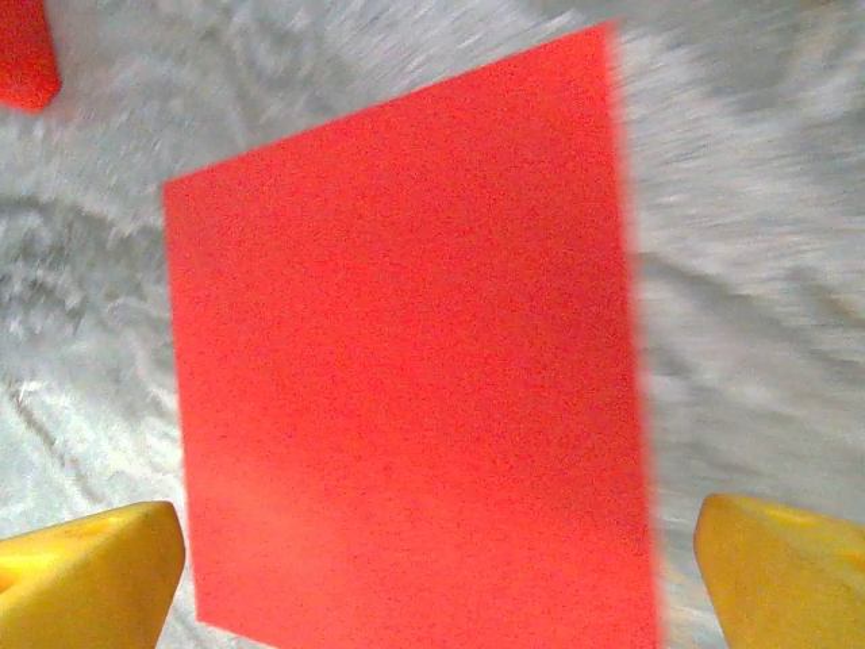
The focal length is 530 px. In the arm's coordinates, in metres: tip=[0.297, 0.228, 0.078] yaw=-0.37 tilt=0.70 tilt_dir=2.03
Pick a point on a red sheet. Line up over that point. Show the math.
Red sheet: pixel (412, 440)
Spot straight below the gripper: (559, 452)
Offset right in the image ~ -0.049 m
Offset up in the image ~ -0.002 m
Image right, in the arm's axes = (cos(yaw), sin(yaw)) = (cos(-0.37), sin(-0.37)) = (0.932, -0.362)
Image up, in the arm's axes = (-sin(yaw), cos(yaw)) = (0.362, 0.932)
Move = offset right * image right + offset up * image up = -0.049 * (0.932, -0.362) + (-0.002) * (0.362, 0.932) = (-0.046, 0.016) m
Target = tip + move = (0.297, 0.228) + (-0.046, 0.016) = (0.251, 0.244) m
Distance to move = sqrt((-0.046)**2 + 0.016**2) = 0.049 m
Lined up before the move (within 0.02 m)? 0.049 >= 0.02, so no
